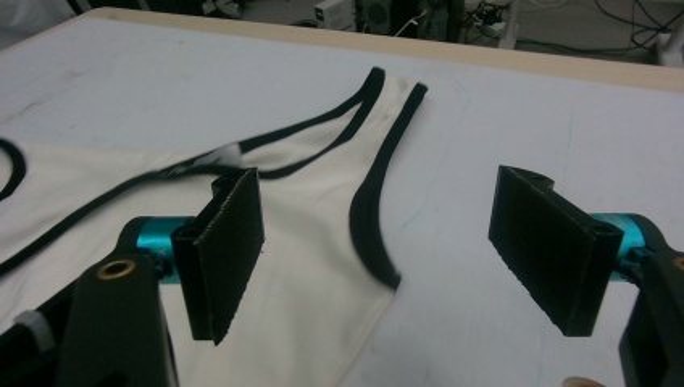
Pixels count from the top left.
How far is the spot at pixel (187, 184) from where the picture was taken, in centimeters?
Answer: Approx. 24.5 centimeters
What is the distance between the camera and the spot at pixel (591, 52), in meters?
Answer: Approx. 1.504 meters
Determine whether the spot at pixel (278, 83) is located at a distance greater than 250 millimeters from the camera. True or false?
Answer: True
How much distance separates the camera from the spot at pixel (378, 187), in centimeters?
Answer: Approx. 22.0 centimeters
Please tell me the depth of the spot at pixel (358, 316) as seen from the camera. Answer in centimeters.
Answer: Approx. 16.9 centimeters
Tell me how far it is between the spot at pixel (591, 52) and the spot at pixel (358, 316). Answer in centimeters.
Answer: Approx. 183.7 centimeters
